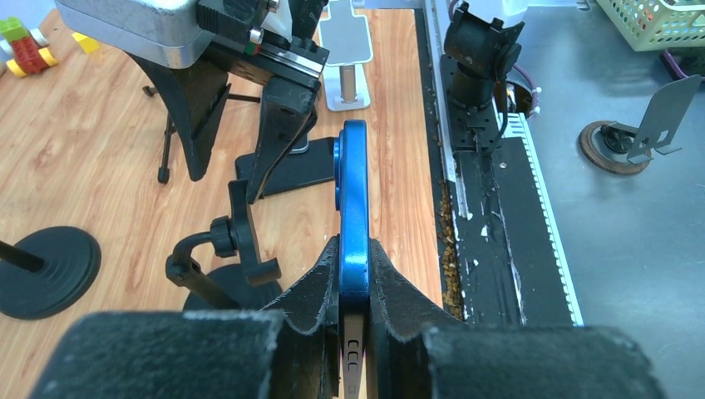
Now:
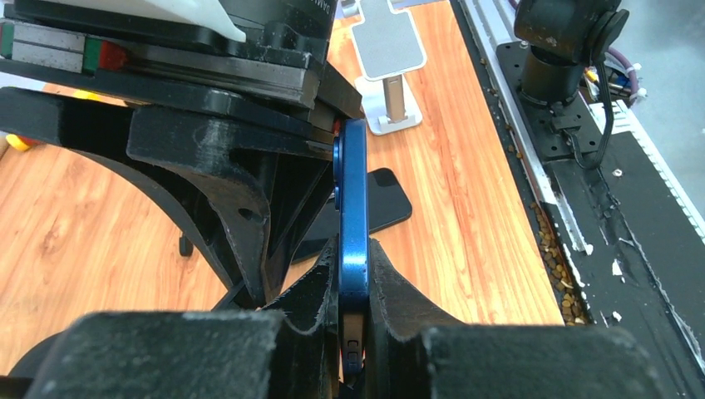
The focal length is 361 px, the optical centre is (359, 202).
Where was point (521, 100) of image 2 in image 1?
[448, 101]
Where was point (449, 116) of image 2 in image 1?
[391, 105]
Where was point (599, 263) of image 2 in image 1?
[474, 226]
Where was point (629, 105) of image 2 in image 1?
[526, 118]
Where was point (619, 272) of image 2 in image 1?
[486, 234]
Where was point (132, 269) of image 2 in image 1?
[115, 188]
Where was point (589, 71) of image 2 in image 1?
[506, 87]
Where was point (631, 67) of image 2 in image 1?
[535, 89]
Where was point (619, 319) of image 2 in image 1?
[476, 265]
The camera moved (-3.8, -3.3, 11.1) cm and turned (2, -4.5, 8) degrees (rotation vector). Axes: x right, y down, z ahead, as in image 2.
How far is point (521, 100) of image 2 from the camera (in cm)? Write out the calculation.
In image 1: (448, 101)
Lens distortion: small
Corrected for the turn = (448, 101) rotated by (-2, 4.5, -8) degrees = (463, 99)
Parallax in x = 463 - 521 = -58 px
Pixels from centre = 463 - 359 = 104 px
Depth = (focal length * move right - pixels from centre * move ahead) / parallax = (361 * (-3.8) - 104 * 11.1) / (-58) = (-1371.8 - 1154.4) / (-58) = -2526.2 / (-58) = 43.6 cm
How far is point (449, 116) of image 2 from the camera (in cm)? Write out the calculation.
In image 1: (391, 105)
Lens distortion: small
Corrected for the turn = (391, 105) rotated by (-2, 4.5, -8) degrees = (406, 112)
Parallax in x = 406 - 449 = -43 px
Pixels from centre = 406 - 359 = 47 px
Depth = (focal length * move right - pixels from centre * move ahead) / parallax = (361 * (-3.8) - 47 * 11.1) / (-43) = (-1371.8 - 521.7) / (-43) = -1893.5 / (-43) = 44.0 cm
